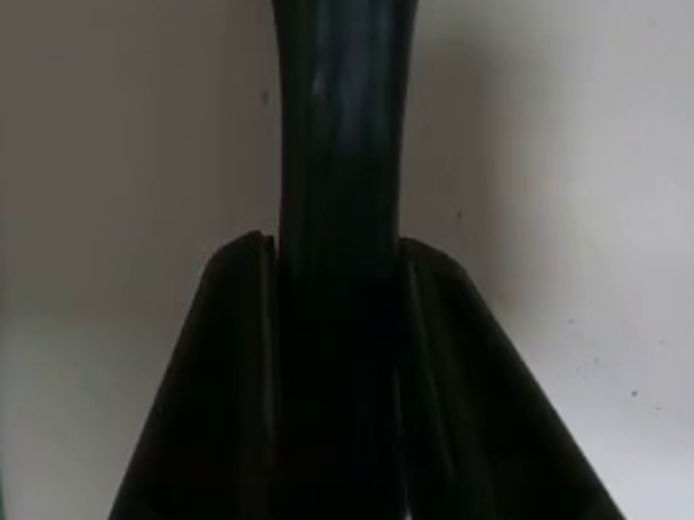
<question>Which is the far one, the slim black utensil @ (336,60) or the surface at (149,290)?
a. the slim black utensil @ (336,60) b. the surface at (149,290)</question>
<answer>b</answer>
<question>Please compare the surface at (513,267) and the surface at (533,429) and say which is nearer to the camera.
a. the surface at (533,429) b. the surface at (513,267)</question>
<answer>a</answer>
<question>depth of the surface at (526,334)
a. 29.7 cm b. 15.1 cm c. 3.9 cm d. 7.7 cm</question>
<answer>b</answer>
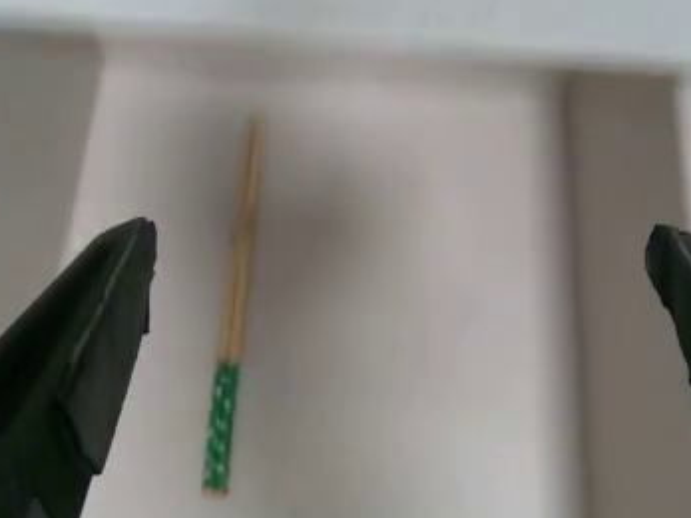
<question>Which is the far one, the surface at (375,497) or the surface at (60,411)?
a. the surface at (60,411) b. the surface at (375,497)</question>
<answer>b</answer>
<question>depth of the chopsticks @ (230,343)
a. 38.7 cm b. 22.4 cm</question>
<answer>a</answer>
